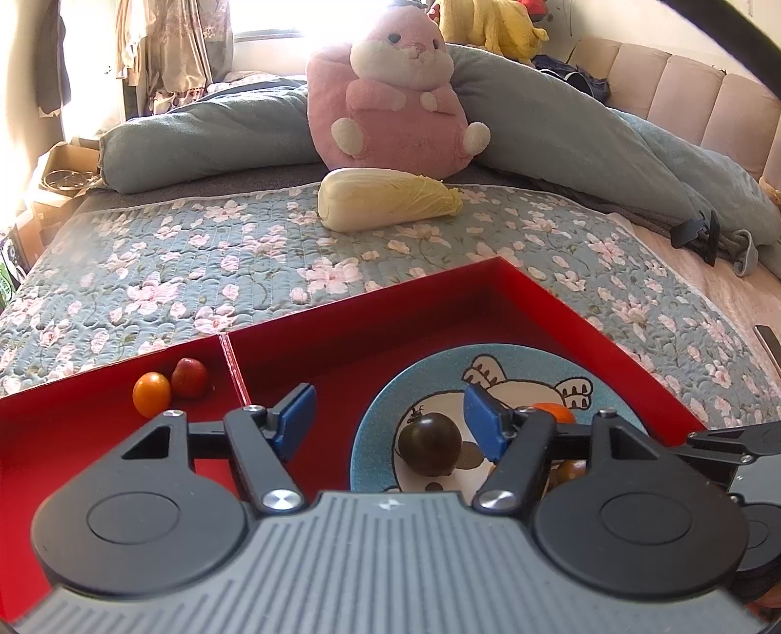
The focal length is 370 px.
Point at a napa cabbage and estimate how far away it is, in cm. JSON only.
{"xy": [386, 204], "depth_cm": 45.0}
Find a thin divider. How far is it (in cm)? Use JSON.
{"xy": [234, 370], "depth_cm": 18.7}
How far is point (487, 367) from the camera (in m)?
0.260
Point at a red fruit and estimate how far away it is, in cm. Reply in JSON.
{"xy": [189, 378], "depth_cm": 22.7}
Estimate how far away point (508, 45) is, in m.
1.337
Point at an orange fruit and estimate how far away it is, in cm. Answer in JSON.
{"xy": [151, 392], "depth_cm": 21.1}
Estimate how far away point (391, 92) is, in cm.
52.5
